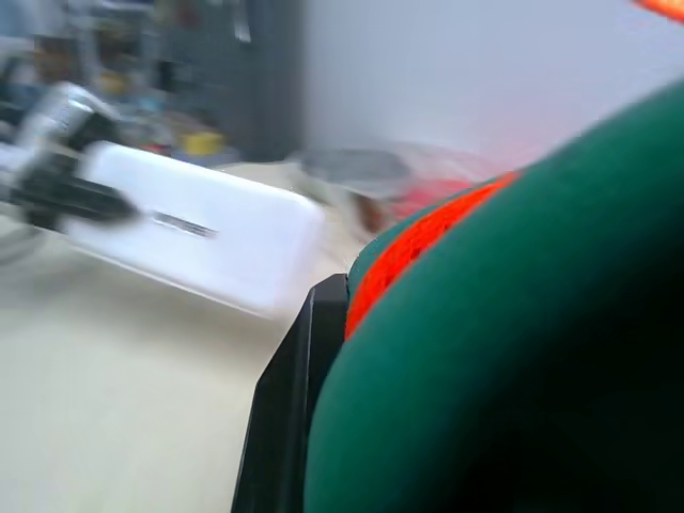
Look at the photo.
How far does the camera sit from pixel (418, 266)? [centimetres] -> 6.1 cm
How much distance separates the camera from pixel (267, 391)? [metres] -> 0.067 m
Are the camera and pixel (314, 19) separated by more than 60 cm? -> yes
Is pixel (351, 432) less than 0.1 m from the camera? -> yes
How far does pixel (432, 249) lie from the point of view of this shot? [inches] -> 2.4 in
